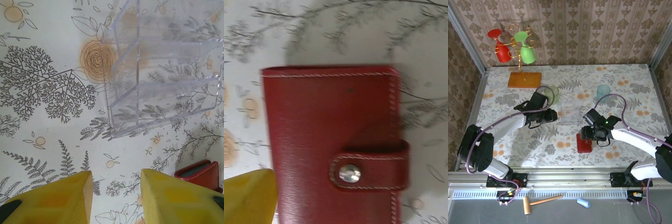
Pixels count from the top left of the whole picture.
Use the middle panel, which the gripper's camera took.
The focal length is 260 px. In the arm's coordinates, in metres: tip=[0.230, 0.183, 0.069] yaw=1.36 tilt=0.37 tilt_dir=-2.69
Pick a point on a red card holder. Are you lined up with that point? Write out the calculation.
Red card holder: at (332, 141)
Spot straight below the gripper: (381, 141)
Offset right in the image ≈ -0.025 m
Offset up in the image ≈ 0.000 m
Image right, in the arm's axes = (cos(yaw), sin(yaw)) = (cos(1.36), sin(1.36)) = (0.209, 0.978)
Image up, in the arm's axes = (-sin(yaw), cos(yaw)) = (-0.978, 0.209)
Move = offset right × image right + offset up × image up = -0.025 × (0.209, 0.978) + 0.000 × (-0.978, 0.209) = (-0.005, -0.024) m
Goal = tip + move = (0.230, 0.183) + (-0.005, -0.024) = (0.225, 0.159) m
Length of the move = √((-0.005)² + (-0.024)²) = 0.025 m
Lined up (within 0.02 m)? 0.025 ≥ 0.02, so no
